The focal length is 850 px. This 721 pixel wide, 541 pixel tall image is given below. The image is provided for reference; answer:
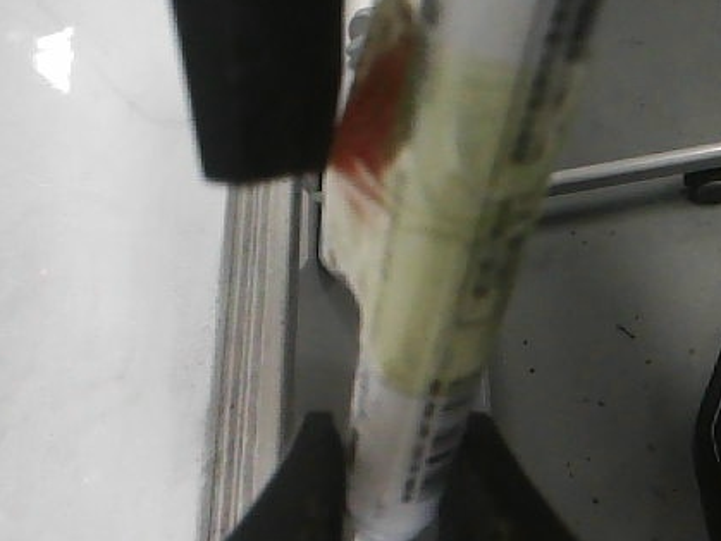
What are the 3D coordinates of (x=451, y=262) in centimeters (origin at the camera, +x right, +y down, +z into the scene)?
(0.9, -0.1, 8.6)

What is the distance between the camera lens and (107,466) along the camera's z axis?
0.628ft

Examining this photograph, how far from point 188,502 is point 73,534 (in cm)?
2.5

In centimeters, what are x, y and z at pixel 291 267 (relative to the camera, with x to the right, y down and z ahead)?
(-1.8, -0.1, 22.5)

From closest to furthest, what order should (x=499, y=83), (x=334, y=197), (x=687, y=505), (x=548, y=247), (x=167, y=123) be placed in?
(x=499, y=83), (x=334, y=197), (x=167, y=123), (x=687, y=505), (x=548, y=247)

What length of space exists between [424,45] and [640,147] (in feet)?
3.65

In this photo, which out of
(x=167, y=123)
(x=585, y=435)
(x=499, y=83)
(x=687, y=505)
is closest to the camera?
(x=499, y=83)

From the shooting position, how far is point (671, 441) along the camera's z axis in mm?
964

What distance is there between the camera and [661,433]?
0.97 m

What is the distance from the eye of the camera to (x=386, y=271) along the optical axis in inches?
3.62

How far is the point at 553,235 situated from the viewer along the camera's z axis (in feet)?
3.64

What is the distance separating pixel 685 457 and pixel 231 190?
33.77 inches

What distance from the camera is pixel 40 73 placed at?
214mm

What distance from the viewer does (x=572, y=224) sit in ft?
3.63

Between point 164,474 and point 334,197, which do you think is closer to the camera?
point 334,197

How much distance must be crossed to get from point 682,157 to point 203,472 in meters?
0.92

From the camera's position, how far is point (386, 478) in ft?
0.36

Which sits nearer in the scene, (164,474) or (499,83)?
(499,83)

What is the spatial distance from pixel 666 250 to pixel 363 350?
1.03 meters

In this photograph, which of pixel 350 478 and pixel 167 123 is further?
pixel 167 123

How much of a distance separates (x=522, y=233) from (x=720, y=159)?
100.2cm

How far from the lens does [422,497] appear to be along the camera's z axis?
0.11 metres

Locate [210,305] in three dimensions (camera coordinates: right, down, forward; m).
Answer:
(-0.038, 0.009, 0.216)
